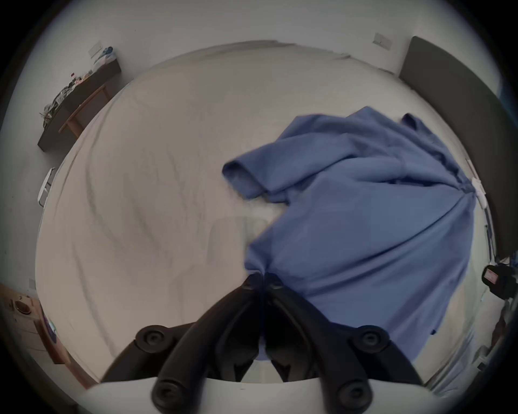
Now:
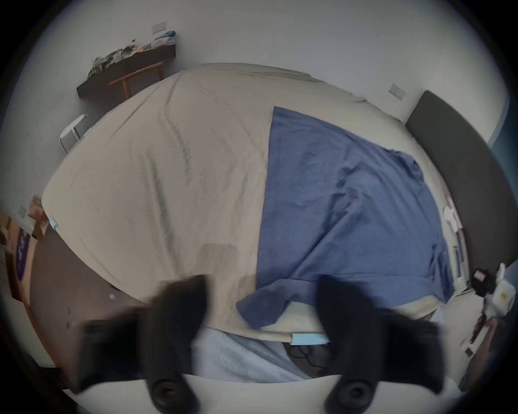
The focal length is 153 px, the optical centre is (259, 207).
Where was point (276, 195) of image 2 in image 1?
hidden
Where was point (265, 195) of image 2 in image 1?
hidden
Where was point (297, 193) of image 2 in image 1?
hidden
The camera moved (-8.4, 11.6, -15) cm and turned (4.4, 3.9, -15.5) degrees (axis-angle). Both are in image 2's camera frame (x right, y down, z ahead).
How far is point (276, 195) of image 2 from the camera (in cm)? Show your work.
Match in image 1: hidden, so can't triangulate
Depth by eye ≈ 25.5 cm
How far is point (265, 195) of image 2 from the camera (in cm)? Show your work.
Match in image 1: hidden, so can't triangulate
Depth by eye ≈ 25.1 cm
